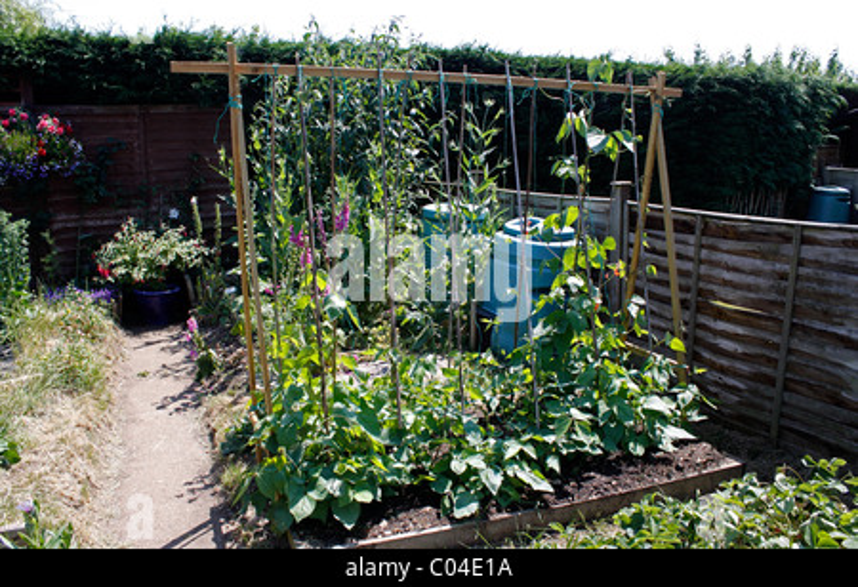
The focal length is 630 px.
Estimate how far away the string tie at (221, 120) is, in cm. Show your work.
Edge pixels: (241, 93), (215, 144)
Physical span ~ 22.9 cm
Apparent span = sqrt((241 - 215)**2 + (144 - 93)**2) = 57 px
Depth = focal length * physical span / apparent span = 630 * 22.9 / 57 = 253.1 cm
